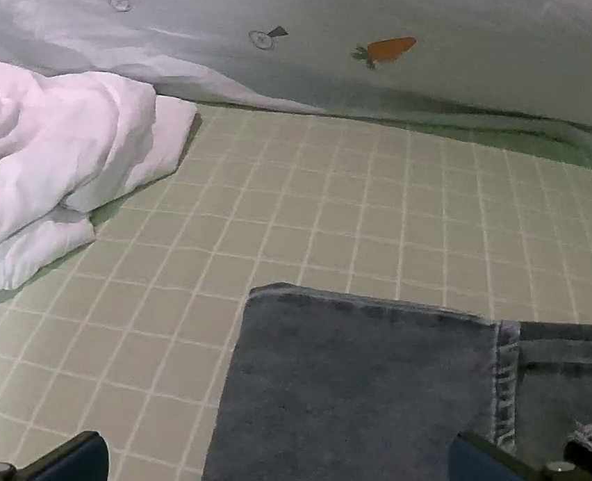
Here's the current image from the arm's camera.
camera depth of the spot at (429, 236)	17.0 in
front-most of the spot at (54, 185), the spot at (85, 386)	The spot at (85, 386)
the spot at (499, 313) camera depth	14.5 in
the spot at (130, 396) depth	12.3 in
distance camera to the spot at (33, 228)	15.8 in
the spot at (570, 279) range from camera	15.5 in
